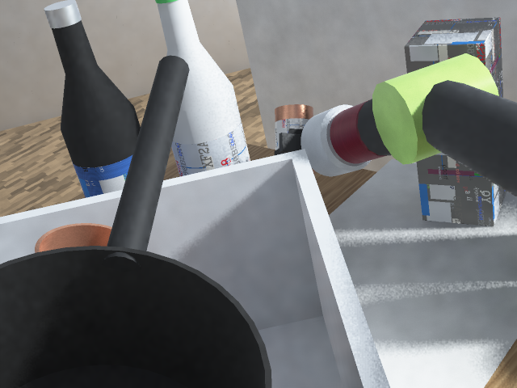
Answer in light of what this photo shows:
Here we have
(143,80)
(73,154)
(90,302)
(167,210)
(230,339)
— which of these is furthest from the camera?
(143,80)

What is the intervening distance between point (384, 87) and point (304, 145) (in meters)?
0.149

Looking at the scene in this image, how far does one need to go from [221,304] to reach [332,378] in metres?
0.269

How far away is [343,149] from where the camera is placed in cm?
67.0

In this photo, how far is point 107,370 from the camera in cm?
43.6

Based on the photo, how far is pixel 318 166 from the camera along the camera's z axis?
27.89 inches

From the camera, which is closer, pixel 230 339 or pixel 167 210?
pixel 230 339

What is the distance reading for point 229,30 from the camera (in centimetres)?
312.5

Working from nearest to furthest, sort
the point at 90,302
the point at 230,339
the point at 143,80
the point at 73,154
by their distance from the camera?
the point at 230,339 < the point at 90,302 < the point at 73,154 < the point at 143,80

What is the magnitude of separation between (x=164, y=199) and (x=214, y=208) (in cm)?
4.3

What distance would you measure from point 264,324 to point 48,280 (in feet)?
1.060

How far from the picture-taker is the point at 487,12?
2.927ft

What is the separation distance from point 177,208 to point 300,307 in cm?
15.4

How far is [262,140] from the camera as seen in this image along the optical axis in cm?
254.4

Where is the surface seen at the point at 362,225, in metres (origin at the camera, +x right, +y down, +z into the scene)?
(0.114, 0.035, 0.806)

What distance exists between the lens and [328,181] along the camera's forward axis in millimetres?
908

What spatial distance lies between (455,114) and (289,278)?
229 millimetres

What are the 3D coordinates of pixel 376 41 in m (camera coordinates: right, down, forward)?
(0.165, -0.214, 1.028)

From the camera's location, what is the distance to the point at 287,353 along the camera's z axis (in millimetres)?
648

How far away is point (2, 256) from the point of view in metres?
0.620

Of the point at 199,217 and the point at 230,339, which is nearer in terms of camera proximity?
the point at 230,339

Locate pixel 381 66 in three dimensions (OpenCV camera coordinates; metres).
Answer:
(0.176, -0.181, 1.043)
